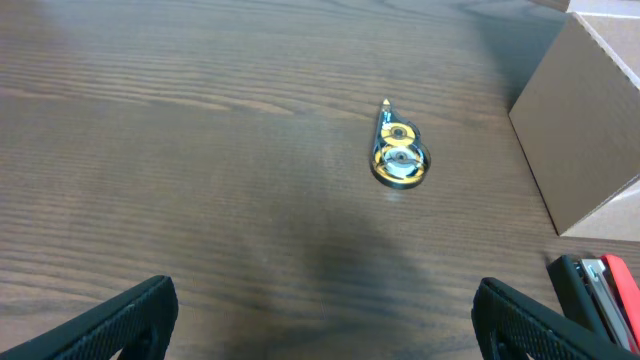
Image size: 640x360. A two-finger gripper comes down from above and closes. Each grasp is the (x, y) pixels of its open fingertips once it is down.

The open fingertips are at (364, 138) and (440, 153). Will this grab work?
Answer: Yes

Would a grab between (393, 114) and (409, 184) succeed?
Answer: No

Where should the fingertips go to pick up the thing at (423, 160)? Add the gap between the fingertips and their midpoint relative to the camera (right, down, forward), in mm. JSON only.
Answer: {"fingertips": [[362, 135], [442, 150]], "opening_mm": 69, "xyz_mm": [69, -33, 281]}

